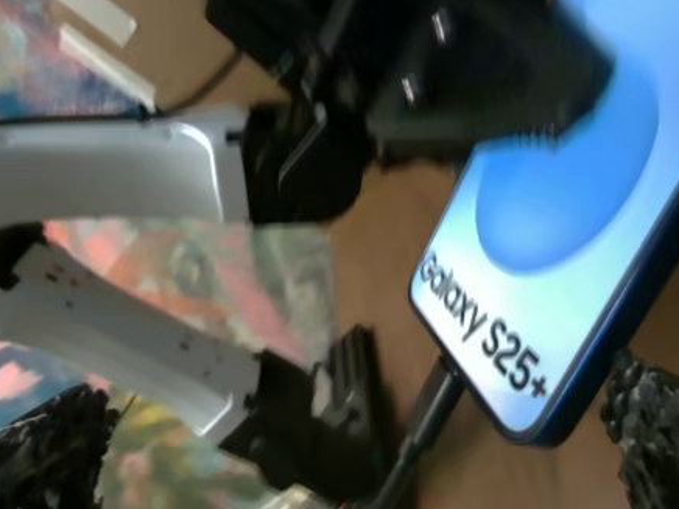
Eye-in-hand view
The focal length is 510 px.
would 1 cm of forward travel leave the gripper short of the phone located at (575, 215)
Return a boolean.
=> True
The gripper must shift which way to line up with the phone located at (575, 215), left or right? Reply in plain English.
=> In this image, the phone located at (575, 215) sits on the gripper's right.
